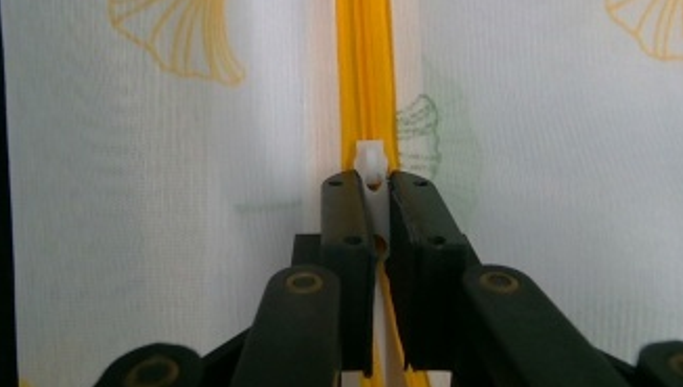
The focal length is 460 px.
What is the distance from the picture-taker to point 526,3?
0.119m

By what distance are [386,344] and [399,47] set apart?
7.1cm

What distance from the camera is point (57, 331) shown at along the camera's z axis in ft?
0.362

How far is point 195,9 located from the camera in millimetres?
110

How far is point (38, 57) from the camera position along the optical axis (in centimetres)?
10.7

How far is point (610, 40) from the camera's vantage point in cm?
12.1

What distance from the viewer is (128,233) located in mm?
111

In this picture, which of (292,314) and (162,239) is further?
(162,239)

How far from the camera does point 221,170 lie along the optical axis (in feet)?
0.370

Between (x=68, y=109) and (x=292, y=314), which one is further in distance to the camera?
(x=68, y=109)

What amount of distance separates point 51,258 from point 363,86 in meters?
0.086

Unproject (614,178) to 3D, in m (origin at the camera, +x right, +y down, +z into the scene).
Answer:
(0.073, -0.004, 0.121)

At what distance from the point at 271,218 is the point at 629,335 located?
96 millimetres

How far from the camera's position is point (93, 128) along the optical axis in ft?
0.358

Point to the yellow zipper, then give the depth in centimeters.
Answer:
(361, 42), 11.3 centimeters

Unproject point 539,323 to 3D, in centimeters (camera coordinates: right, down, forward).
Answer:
(2.6, 1.7, 6.0)

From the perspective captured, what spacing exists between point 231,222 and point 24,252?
0.165ft
